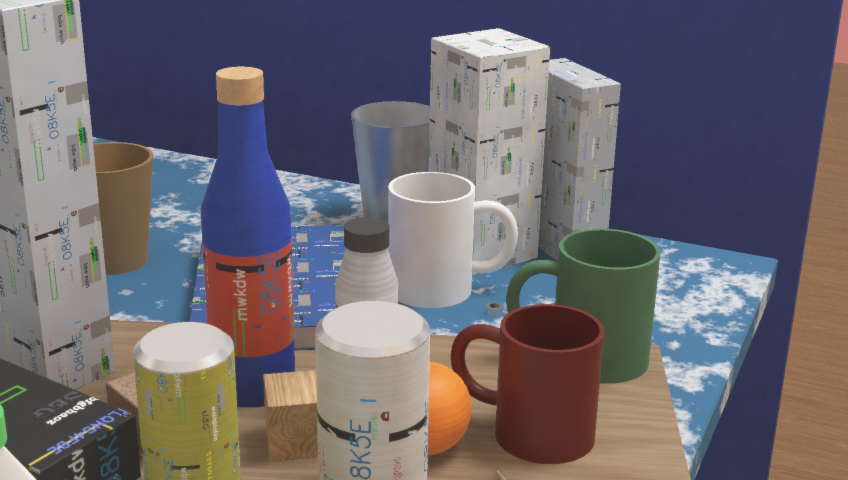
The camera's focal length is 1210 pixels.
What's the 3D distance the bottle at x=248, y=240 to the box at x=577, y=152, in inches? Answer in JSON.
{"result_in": 13.4}

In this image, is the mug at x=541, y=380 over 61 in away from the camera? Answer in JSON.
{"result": false}

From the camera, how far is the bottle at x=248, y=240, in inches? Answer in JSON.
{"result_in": 31.0}

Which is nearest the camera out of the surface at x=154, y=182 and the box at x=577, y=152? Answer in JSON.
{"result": "box at x=577, y=152"}

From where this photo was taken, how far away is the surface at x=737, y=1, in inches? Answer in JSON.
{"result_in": 44.8}

